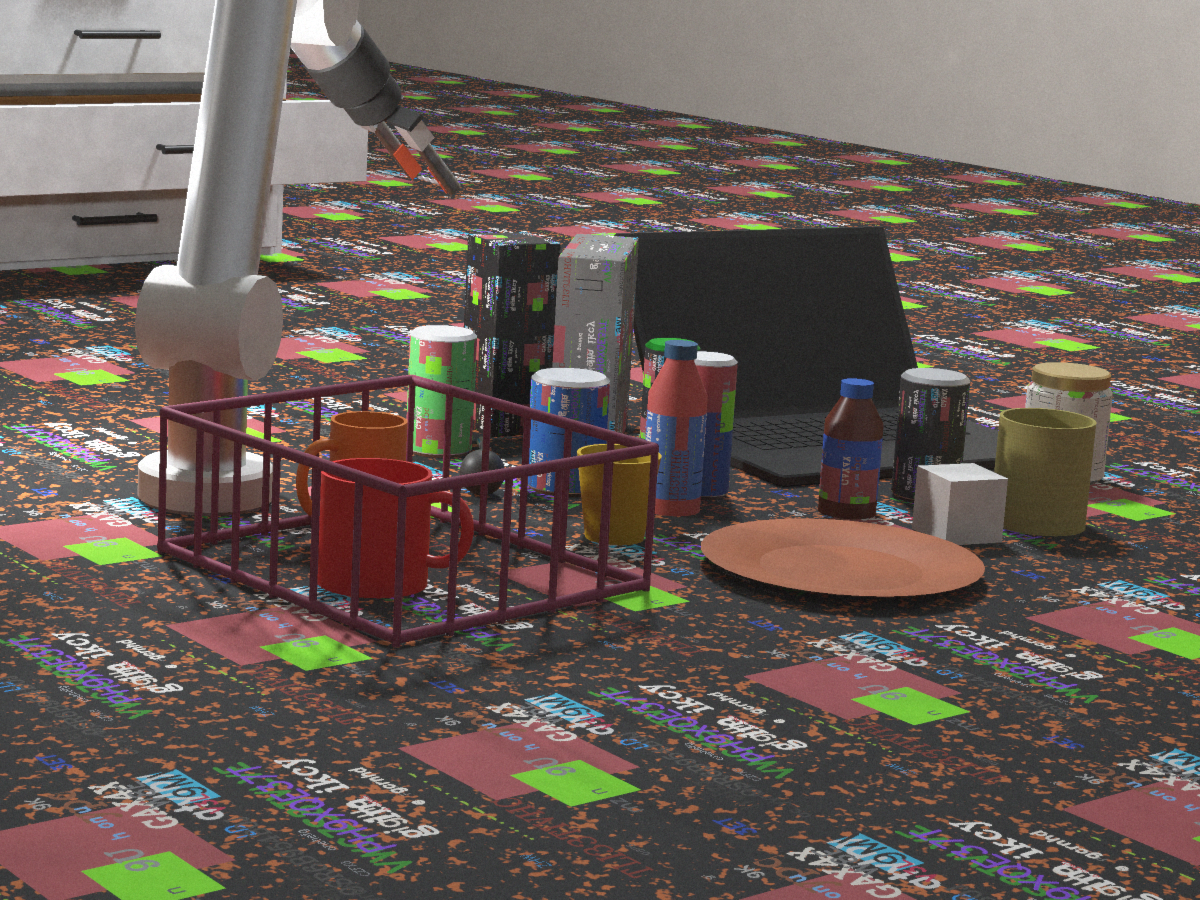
1. What is the direct line distance between the box located at [598, 313] and point [255, 157]? Measure in m.
0.42 metres
2. Need depth of point [142, 425] from the camera. Measure in m.
2.59 metres
3. Depth reading at the laptop located at [787, 333]? Measure in m.
2.80 metres
4. Tell me the distance between the camera and the box located at [598, 313]. Measure in m.
2.53 metres
